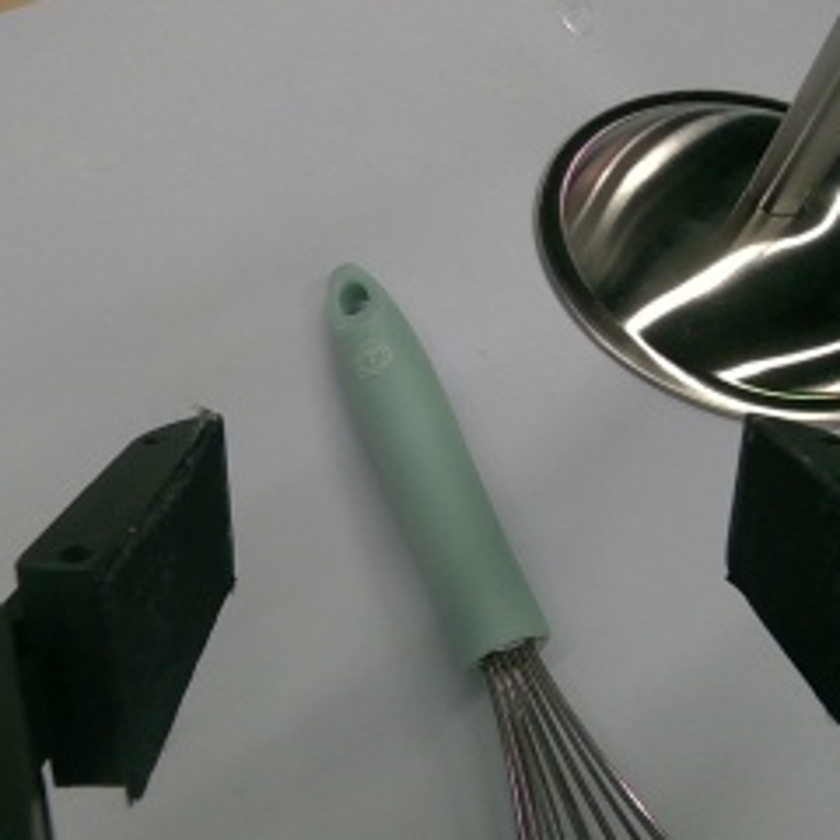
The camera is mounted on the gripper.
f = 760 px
Q: Suppose a robot labels objects in order along a horizontal pass, and the whisk gets a later label than the mint-green handle. Did it start at the left or right?
A: left
Q: Mirror this picture across its vertical midline: is the whisk now left or right of centre?
A: left
Q: If the robot collected items in top-down order as shown in the photo, which of the whisk or the mint-green handle would be collected later?
A: the whisk
Q: Rotate this image 180 degrees: would the mint-green handle then appear higher than the whisk?
A: no
